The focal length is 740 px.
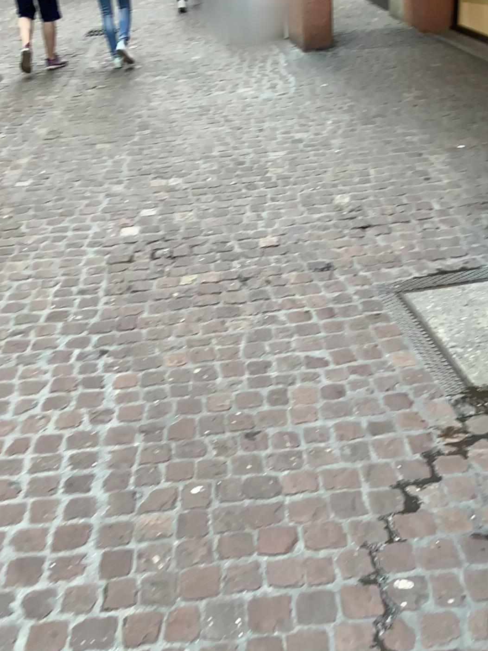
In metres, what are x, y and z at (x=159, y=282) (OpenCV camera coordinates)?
(-0.38, -0.19, 3.32)

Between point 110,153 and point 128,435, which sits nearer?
point 128,435

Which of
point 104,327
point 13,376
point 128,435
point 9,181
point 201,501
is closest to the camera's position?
point 201,501

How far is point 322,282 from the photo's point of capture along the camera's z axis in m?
3.18

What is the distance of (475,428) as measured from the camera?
89.2 inches

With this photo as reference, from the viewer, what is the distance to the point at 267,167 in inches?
177

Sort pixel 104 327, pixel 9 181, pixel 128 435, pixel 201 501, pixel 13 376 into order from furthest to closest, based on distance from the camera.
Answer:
pixel 9 181
pixel 104 327
pixel 13 376
pixel 128 435
pixel 201 501

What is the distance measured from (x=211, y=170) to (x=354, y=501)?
2.92 metres

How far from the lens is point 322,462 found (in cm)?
220

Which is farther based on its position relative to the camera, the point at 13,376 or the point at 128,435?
the point at 13,376

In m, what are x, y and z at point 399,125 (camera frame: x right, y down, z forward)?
(1.03, -1.33, 4.90)

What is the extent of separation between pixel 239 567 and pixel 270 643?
0.79 feet

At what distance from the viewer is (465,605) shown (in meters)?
1.70

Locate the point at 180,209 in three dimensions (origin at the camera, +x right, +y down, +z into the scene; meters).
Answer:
(-0.35, -0.64, 4.06)

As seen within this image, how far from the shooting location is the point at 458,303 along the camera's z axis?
295 cm

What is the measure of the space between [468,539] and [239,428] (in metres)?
0.81

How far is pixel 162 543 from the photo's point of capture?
1.98 metres

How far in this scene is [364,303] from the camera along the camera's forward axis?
300cm

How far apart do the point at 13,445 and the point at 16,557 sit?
50 centimetres

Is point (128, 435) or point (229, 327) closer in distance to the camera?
point (128, 435)

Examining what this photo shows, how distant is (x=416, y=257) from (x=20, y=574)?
7.10 ft

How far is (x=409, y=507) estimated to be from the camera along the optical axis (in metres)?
2.00

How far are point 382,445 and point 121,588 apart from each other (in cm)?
88
